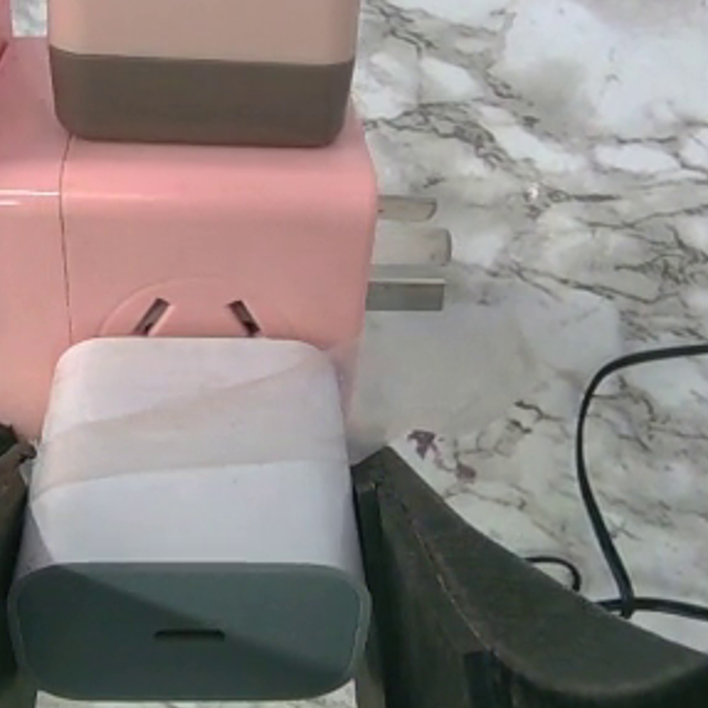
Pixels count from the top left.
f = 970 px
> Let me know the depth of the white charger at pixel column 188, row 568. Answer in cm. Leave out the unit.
10.7
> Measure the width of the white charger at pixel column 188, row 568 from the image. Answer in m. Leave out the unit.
0.038
